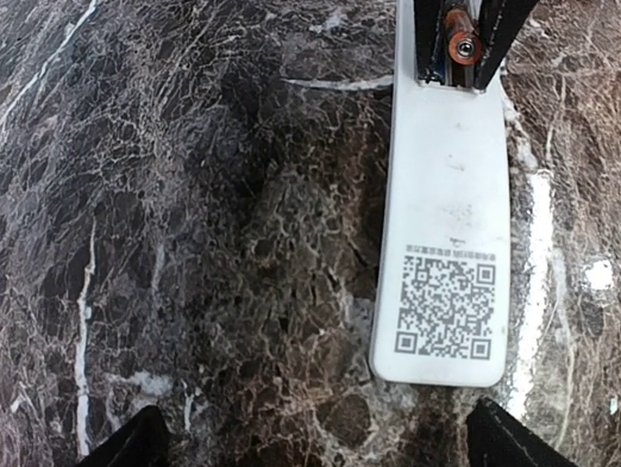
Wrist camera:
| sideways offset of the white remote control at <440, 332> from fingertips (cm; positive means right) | 3.0 |
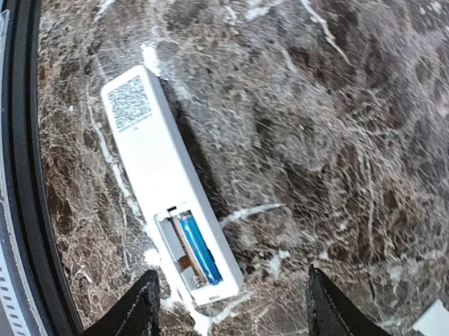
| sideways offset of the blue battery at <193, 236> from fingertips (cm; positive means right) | -2.2 |
